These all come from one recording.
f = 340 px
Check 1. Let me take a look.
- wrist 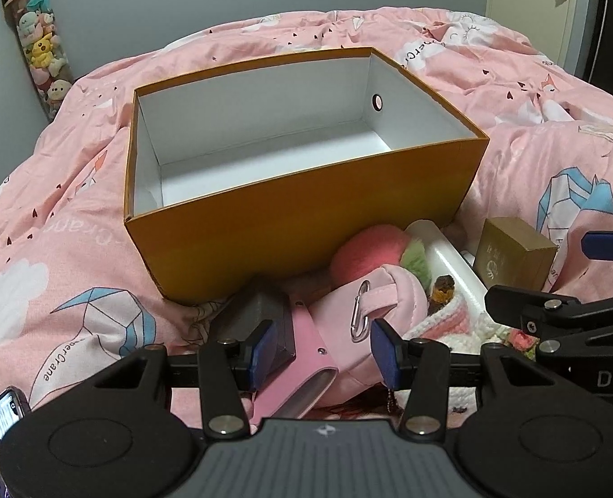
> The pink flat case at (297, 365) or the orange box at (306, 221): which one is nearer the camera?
The pink flat case is nearer.
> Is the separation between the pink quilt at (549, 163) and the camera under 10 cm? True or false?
false
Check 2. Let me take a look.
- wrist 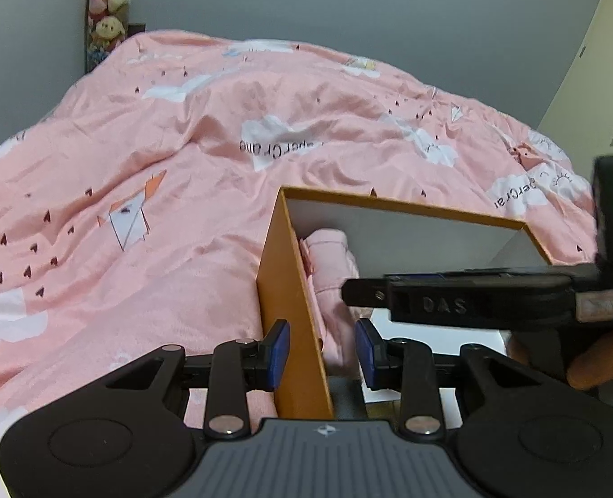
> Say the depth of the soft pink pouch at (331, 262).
Its depth is about 25.8 cm.
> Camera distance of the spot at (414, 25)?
That's 163.1 cm.
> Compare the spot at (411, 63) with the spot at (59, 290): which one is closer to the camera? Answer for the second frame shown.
It's the spot at (59, 290).
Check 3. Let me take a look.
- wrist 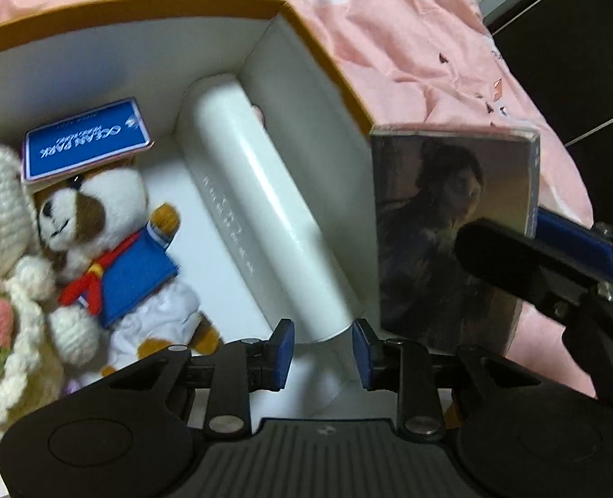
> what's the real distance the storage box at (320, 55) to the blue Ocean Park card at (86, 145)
I get 11.1 cm.
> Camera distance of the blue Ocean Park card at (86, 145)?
Estimated at 11.5 cm.
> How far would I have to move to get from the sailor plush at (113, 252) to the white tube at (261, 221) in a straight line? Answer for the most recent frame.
Close to 7.4 cm.
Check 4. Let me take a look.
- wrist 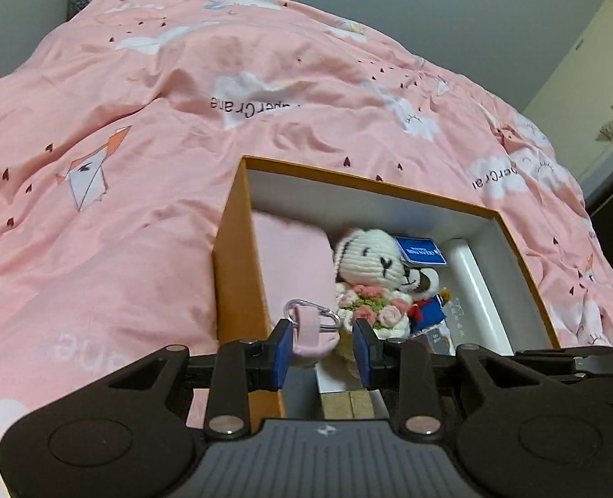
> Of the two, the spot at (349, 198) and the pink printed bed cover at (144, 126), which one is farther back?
That's the pink printed bed cover at (144, 126).
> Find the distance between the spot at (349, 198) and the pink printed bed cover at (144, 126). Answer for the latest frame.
Around 29.0 cm, point to point.
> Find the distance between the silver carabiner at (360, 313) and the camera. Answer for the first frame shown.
The camera is 21.9 cm from the silver carabiner at (360, 313).
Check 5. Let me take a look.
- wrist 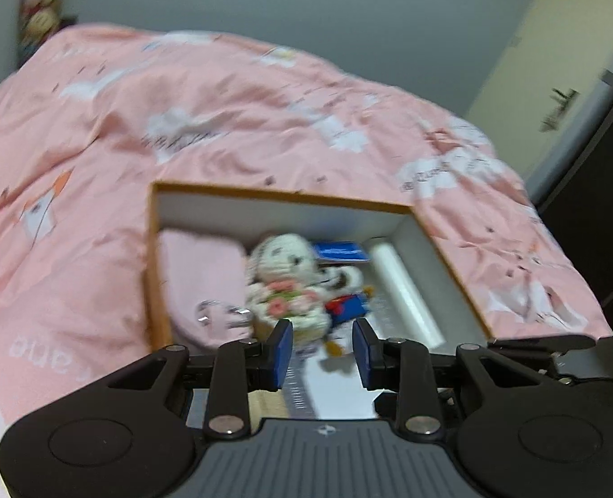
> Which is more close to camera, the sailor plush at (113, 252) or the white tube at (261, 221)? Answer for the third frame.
The sailor plush, I think.
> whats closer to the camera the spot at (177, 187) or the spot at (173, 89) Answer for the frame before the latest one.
It looks like the spot at (177, 187) is nearer.
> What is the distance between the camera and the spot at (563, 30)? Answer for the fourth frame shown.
It's roughly 148.9 cm from the lens.
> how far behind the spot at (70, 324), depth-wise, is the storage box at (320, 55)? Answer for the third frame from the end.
3.0 cm, approximately.
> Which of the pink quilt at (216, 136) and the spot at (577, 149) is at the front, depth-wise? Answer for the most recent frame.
The nearer one is the pink quilt at (216, 136).
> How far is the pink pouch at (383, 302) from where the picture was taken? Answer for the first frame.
It's 21.2 cm away.
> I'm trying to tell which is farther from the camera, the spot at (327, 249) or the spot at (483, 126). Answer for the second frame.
The spot at (483, 126), by depth.
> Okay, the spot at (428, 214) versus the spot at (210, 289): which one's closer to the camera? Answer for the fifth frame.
The spot at (210, 289) is nearer.
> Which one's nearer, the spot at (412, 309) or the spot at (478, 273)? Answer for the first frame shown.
The spot at (412, 309) is closest.
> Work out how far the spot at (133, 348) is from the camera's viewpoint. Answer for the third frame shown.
12.3 cm or so.
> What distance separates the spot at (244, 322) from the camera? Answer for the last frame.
Roughly 26.2 cm from the viewpoint.
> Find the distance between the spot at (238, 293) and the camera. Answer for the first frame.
Somewhere near 28.1 cm.
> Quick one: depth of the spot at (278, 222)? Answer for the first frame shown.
The depth is 24.6 cm.
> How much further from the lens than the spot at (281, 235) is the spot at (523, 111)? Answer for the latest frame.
Estimated 159.3 cm.
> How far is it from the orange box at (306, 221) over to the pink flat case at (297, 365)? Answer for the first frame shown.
About 10.8 cm.
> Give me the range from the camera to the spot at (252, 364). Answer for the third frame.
The camera is 10.2 cm from the spot at (252, 364).
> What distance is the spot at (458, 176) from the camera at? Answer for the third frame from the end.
Its depth is about 9.1 cm.
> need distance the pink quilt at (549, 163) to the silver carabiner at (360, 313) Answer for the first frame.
It's about 22.9 cm.
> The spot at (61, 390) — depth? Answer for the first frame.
16.1 cm.
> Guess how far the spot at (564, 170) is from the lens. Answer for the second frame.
About 65.6 cm.
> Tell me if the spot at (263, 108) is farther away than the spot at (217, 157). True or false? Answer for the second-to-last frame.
true
